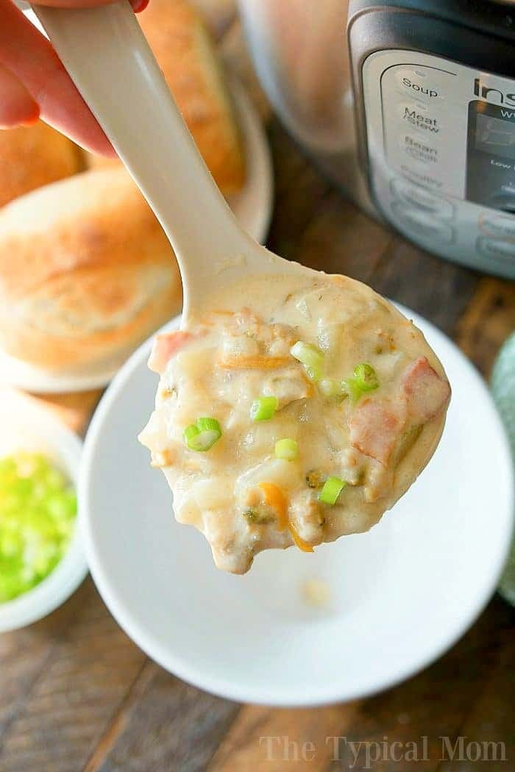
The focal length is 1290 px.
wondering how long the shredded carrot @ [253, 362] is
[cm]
2.0 centimeters
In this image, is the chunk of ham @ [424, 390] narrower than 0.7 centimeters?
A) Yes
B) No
B
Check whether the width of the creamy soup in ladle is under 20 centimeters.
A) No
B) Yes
B
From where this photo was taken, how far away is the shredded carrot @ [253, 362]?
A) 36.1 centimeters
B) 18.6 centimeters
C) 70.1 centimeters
A
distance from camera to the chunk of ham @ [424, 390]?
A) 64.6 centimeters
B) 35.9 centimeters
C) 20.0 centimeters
B
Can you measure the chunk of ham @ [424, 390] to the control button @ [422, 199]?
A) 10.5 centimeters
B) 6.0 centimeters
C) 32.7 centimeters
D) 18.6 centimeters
A
